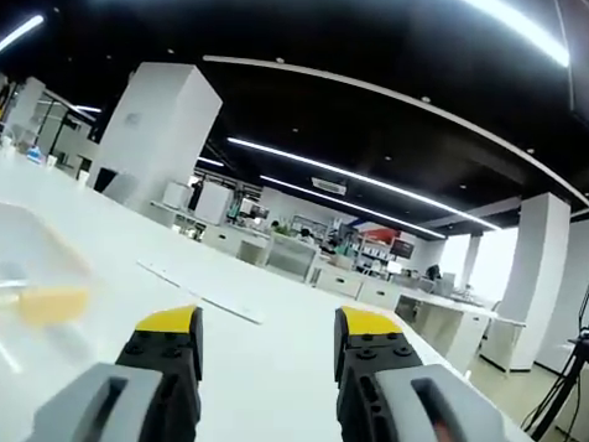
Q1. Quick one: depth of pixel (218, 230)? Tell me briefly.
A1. Estimated at 2.50 m.

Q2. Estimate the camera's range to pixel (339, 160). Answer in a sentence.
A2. It's 4.52 m away.

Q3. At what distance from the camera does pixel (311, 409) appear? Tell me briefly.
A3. 0.23 m from the camera.

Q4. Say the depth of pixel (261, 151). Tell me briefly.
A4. Approximately 4.88 m.

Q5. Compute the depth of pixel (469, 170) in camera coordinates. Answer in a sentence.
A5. Its depth is about 3.30 m.

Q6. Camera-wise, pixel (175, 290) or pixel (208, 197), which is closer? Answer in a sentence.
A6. That would be pixel (175, 290).

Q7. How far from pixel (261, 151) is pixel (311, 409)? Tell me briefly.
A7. Close to 4.94 m.

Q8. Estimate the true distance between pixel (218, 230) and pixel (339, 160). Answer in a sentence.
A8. I'd say 2.80 m.

